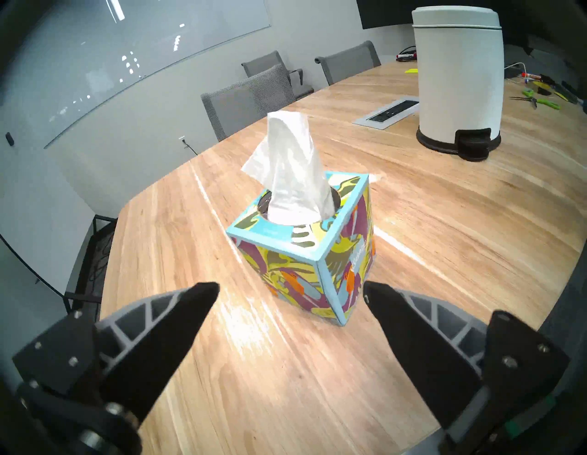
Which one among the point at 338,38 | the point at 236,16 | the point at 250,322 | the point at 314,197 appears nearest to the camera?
the point at 314,197

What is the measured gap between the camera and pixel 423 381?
65mm

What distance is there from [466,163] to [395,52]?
4.773 feet

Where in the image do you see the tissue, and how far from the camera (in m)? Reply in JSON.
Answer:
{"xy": [291, 177], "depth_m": 0.187}

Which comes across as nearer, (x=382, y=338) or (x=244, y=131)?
(x=382, y=338)

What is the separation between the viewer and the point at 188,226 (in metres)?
0.507

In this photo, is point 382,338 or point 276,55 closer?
point 382,338

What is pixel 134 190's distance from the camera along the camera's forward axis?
2351 mm

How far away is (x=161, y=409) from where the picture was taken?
0.230 m

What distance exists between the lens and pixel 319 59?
1.064 metres

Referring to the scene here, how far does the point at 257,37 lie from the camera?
2170mm

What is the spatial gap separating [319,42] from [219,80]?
3.673 feet

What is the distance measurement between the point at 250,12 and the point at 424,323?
120.17 inches

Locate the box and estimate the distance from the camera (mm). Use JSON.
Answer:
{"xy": [313, 253], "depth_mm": 169}

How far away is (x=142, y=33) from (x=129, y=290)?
102.03 inches

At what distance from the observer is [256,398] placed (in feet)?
0.716

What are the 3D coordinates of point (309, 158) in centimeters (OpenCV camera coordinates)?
(1.4, -5.3, 17.4)

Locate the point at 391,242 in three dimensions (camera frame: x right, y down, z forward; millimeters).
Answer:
(140, 24, 306)

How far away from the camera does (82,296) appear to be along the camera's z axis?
4.342 ft
